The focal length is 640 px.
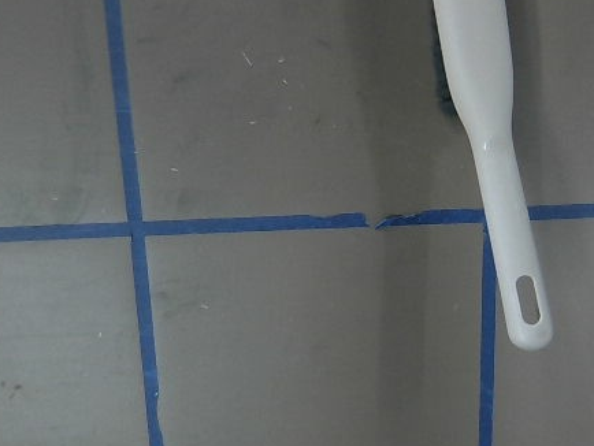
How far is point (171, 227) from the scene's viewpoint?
427 mm

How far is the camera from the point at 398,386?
1.461 ft

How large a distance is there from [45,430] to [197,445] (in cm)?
10.7

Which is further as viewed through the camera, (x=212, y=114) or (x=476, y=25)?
(x=212, y=114)

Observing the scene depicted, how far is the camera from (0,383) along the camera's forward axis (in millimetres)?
449

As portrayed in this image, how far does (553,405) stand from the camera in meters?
0.446

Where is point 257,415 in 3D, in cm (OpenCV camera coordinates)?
(-2.8, 13.7, 45.1)

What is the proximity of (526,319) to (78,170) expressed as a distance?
29.2 cm

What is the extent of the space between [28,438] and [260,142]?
26.8cm

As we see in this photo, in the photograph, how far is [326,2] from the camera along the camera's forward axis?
0.400 meters

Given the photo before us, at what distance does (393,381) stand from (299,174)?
0.161 metres

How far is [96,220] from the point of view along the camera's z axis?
1.403 ft

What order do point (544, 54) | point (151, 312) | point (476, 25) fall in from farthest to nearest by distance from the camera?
point (151, 312), point (544, 54), point (476, 25)

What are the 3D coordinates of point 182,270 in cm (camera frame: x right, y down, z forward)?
(-7.7, 3.2, 43.2)

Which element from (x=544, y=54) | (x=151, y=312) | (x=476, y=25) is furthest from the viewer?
(x=151, y=312)

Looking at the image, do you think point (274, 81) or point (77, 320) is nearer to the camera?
point (274, 81)

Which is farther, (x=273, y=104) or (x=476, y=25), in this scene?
(x=273, y=104)

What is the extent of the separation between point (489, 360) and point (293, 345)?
13.9 centimetres

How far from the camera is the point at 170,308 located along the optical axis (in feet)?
1.435

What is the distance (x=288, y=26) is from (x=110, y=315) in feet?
0.739

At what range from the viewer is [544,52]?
0.401 metres

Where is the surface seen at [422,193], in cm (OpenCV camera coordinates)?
(8.3, -2.0, 42.0)

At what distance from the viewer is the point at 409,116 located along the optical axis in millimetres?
411
